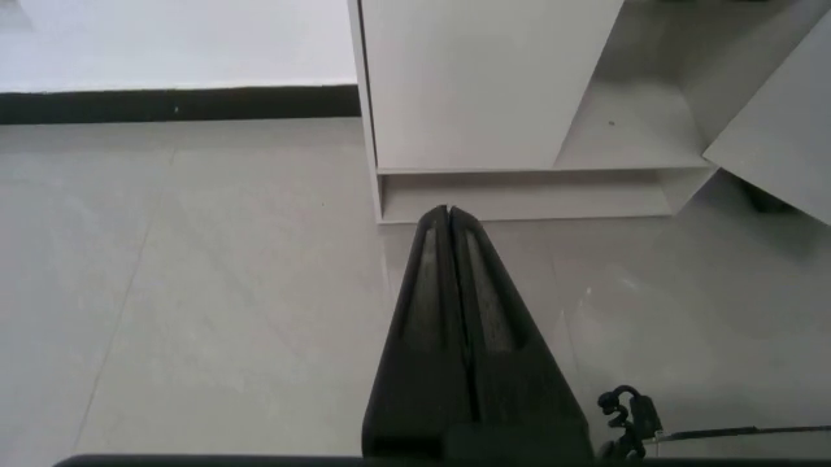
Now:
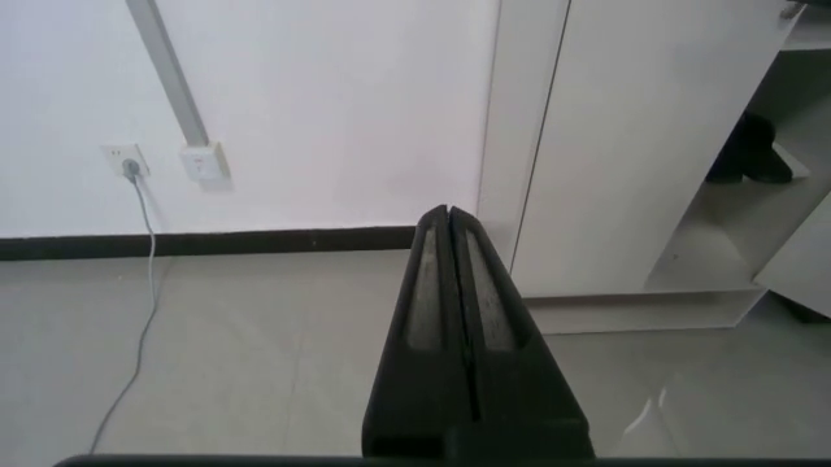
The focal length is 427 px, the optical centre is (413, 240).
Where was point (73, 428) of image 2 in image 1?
out of view
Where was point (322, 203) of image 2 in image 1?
[167, 51]
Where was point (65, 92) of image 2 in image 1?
out of view
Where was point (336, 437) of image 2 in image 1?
[168, 336]
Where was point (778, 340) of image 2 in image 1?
[726, 233]
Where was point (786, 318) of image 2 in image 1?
[742, 208]
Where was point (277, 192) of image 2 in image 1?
[100, 34]
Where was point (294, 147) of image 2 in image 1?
out of view
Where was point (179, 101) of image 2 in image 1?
out of view
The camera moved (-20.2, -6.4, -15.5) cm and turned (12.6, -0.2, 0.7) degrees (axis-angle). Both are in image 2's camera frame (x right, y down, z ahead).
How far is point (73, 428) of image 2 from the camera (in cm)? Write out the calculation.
In image 1: out of view, so can't triangulate
Depth ≈ 69.5 cm
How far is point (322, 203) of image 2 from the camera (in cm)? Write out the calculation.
In image 1: (167, 51)
Lens distortion: small
Without the rotation = (167, 51) rotated by (-12.6, 0.2, -0.7) degrees = (184, 158)
Shift in x = 184 − 322 = -138 px
Pixels from centre = 184 − 413 = -229 px
Depth = (focal length × move right − pixels from centre × move ahead) / shift = (427 × (-20.2) − (-229) × (-15.5)) / (-138) = (-8625.4 − 3549.5) / (-138) = -12174.9 / (-138) = 88.2 cm
